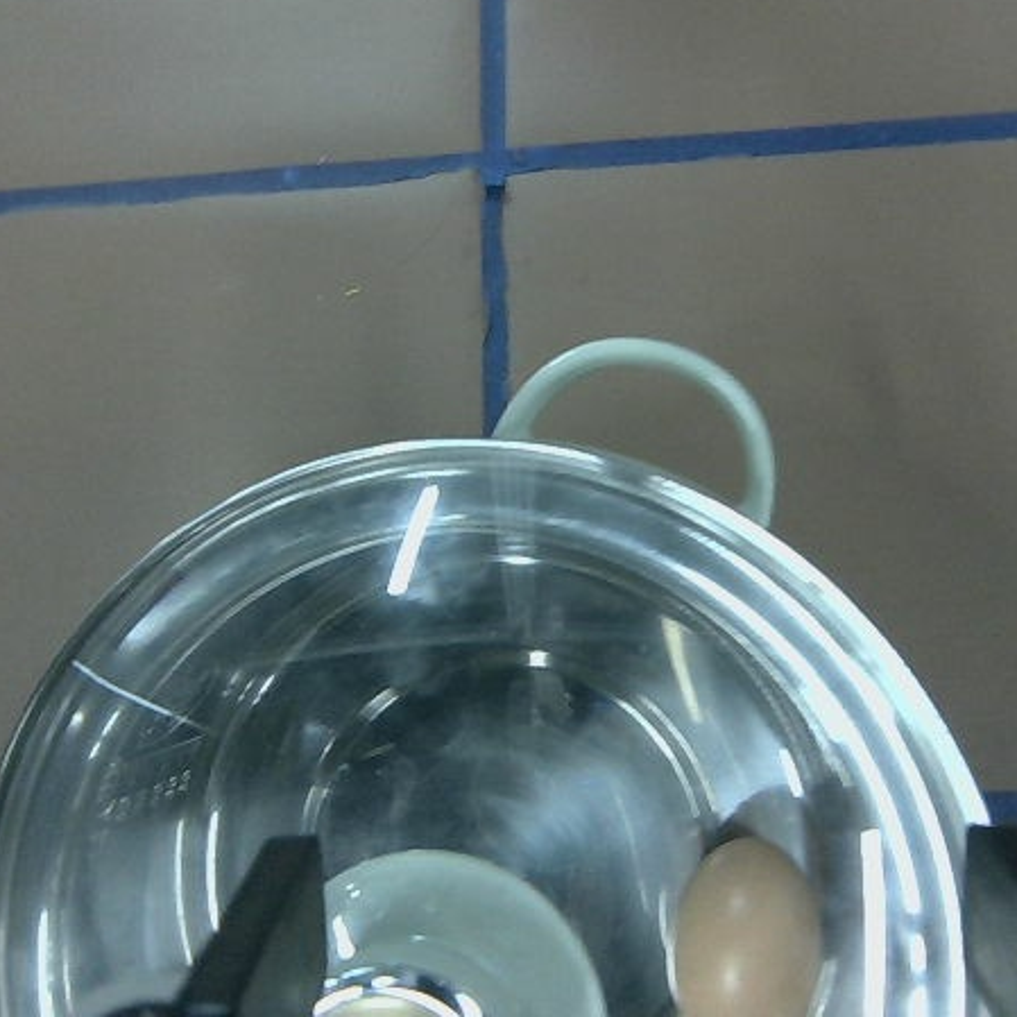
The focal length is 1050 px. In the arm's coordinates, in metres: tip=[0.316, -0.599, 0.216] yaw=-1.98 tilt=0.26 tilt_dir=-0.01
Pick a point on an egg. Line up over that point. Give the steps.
Egg: at (746, 932)
Spot straight below the gripper: (656, 739)
Gap right in the image ≈ 0.024 m
Gap up in the image ≈ -0.051 m
Image right, in the arm's axes = (cos(yaw), sin(yaw)) = (cos(-1.98), sin(-1.98)) = (-0.398, -0.917)
Image up, in the arm's axes = (-sin(yaw), cos(yaw)) = (0.917, -0.398)
Move = gap right · image right + gap up · image up = 0.024 · (-0.398, -0.917) + (-0.051) · (0.917, -0.398) = (-0.056, -0.002) m
New position = tip + move = (0.316, -0.599) + (-0.056, -0.002) = (0.260, -0.601) m
Distance to move = √((-0.056)² + (-0.002)²) = 0.056 m
Lined up before the move (within 0.02 m)? 0.056 ≥ 0.02, so no
